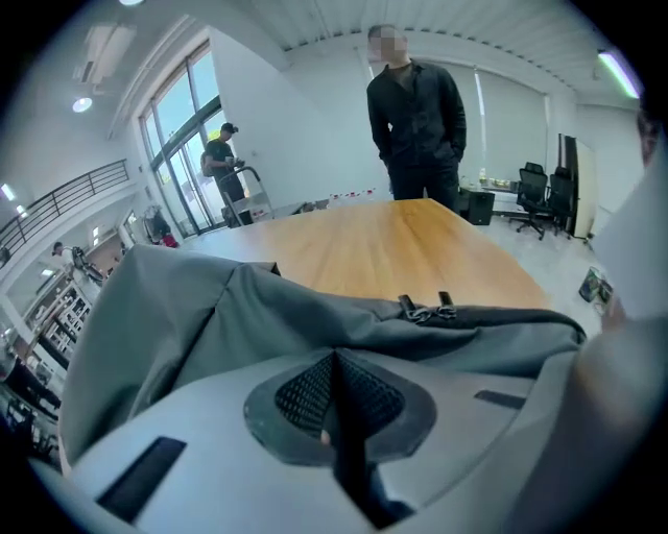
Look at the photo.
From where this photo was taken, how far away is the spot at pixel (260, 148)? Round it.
2.1 metres.
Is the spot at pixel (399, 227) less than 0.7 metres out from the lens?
Yes.
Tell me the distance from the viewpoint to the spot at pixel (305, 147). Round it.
2.0 metres.
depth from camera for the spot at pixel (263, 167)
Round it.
2.3 metres.
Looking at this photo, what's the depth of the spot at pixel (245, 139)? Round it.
2.0 metres.
